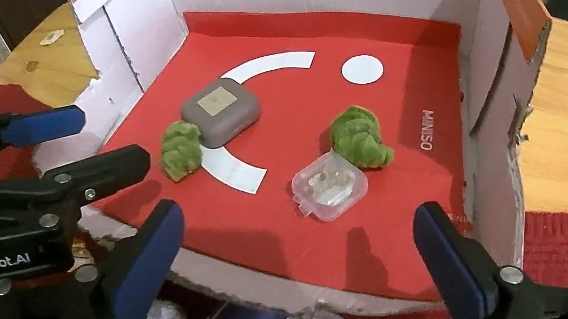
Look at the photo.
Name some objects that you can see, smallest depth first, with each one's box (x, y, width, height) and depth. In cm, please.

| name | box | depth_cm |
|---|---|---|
| clear plastic container | [292, 151, 76, 70] | 17.0 |
| green fuzzy toy | [331, 105, 63, 64] | 18.4 |
| green fuzzy toy | [160, 121, 42, 61] | 19.2 |
| gray soap-like box | [180, 78, 81, 70] | 21.9 |

